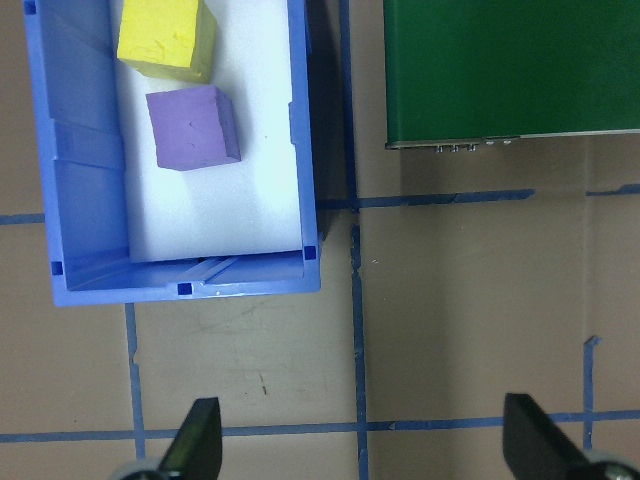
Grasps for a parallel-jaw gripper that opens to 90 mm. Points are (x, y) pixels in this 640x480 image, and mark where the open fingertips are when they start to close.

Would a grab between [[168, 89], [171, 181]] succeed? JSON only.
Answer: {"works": true}

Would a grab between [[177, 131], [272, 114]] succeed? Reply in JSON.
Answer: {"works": false, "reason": "finger_hits_object"}

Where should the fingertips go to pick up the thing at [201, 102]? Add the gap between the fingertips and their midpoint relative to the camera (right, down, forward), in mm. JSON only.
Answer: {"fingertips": [[152, 142], [243, 124]], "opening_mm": 83, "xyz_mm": [-111, -95, 408]}

